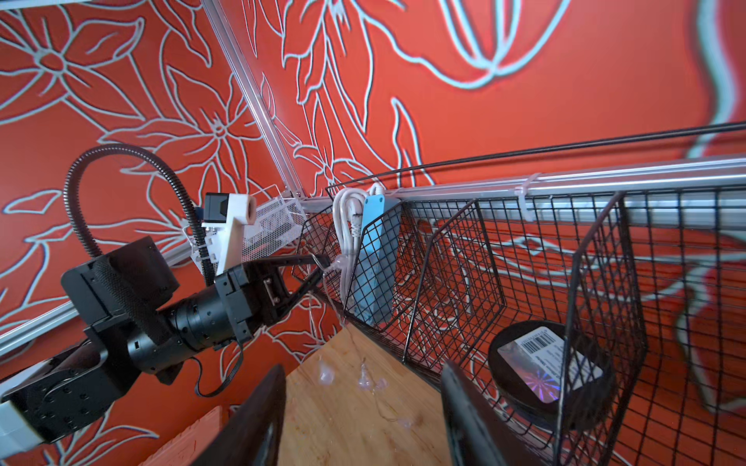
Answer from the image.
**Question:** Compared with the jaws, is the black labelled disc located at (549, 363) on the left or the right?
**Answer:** right

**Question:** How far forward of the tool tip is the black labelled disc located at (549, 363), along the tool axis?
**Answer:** 77mm

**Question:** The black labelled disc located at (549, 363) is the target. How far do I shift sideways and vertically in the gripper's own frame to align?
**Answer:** right 143mm; down 92mm

